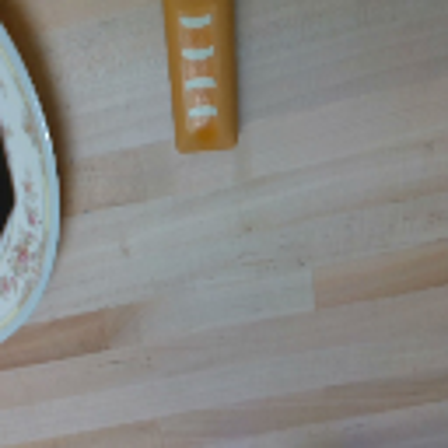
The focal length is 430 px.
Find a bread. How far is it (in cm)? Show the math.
Pixel: (204, 75)
Opposite edges: (172, 77), (235, 73)
Size in the image = √((235 − 172)² + (77 − 73)²) = 63 px
Physical size ≈ 4.5 cm
Depth = focal length × physical size / size in the image = 430 × 4.5 / 63 = 30.7 cm
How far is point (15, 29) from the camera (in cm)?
32.2
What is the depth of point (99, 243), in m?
0.378
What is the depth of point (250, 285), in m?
0.392
